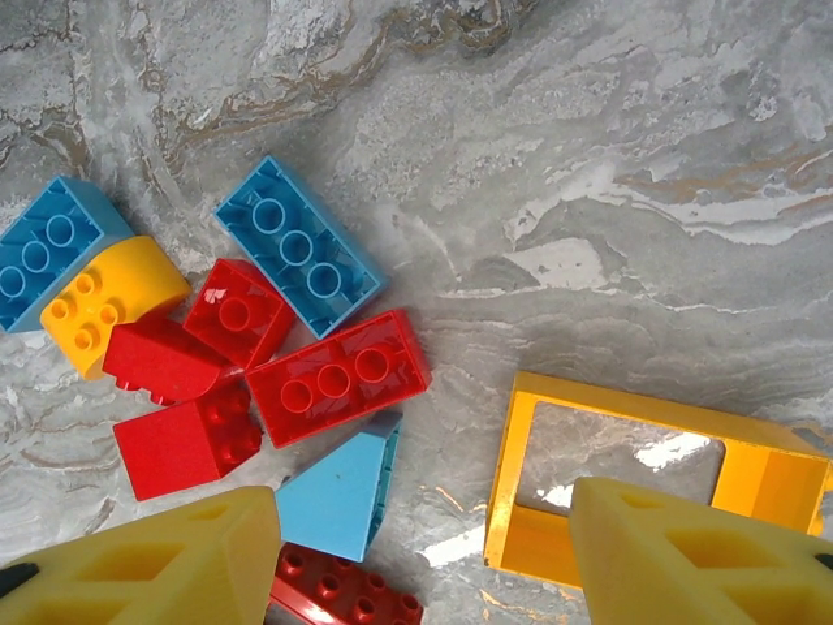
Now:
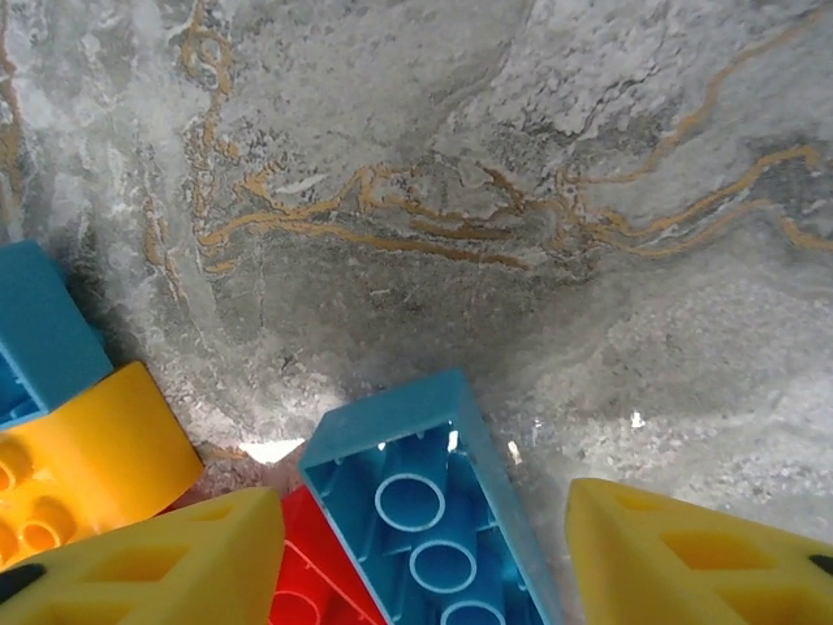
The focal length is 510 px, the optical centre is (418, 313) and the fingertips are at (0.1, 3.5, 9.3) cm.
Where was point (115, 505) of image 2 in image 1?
[141, 296]
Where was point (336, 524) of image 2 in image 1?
[237, 237]
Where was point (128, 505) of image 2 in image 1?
[147, 295]
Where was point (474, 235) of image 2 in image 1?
[281, 107]
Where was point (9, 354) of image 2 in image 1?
[83, 208]
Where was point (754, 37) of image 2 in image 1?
out of view
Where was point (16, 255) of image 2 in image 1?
[87, 183]
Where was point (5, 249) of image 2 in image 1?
[79, 182]
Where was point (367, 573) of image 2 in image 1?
[260, 264]
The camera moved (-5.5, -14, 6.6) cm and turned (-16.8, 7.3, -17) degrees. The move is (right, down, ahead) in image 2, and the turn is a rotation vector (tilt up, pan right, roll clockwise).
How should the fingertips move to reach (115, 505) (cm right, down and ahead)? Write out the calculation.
In image 1: (141, 296)
Lens distortion: small
Without the rotation = (141, 296) rotated by (16.8, -7.3, 17) degrees = (67, 26)
Shift in y = 26 - 505 = -479 px
Pixels from centre = 26 - 313 = -287 px
Depth = (focal length * move down - pixels from centre * move ahead) / shift = (510 * (-14) - (-287) * 6.6) / (-479) = (-7140 - (-1894.2)) / (-479) = -5245.8 / (-479) = 11.0 cm
Right of the camera = (x - centre x) * depth / focal length = (115 - 418) * 11.0 / 510 = -6.5 cm
Down from the camera = (y - centre y) * depth / focal length = (505 - 313) * 11.0 / 510 = 4.1 cm
From the fingertips = (right, down, depth) - fingertips = (-6.5, 4.1, 11.0) - (0.1, 3.5, 9.3) = (-6.6, 0.6, 1.7) cm
Between the fingers? no
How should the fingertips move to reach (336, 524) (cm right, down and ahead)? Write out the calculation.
In image 1: (237, 237)
Lens distortion: small
Without the rotation = (237, 237) rotated by (16.8, -7.3, 17) degrees = (195, -7)
Shift in y = -7 - 524 = -531 px
Pixels from centre = -7 - 313 = -320 px
Depth = (focal length * move down - pixels from centre * move ahead) / shift = (510 * (-14) - (-320) * 6.6) / (-531) = (-7140 - (-2112)) / (-531) = -5028 / (-531) = 9.5 cm
Right of the camera = (x - centre x) * depth / focal length = (336 - 418) * 9.5 / 510 = -1.5 cm
Down from the camera = (y - centre y) * depth / focal length = (524 - 313) * 9.5 / 510 = 3.9 cm
From the fingertips = (right, down, depth) - fingertips = (-1.5, 3.9, 9.5) - (0.1, 3.5, 9.3) = (-1.6, 0.4, 0.2) cm
Between the fingers? yes
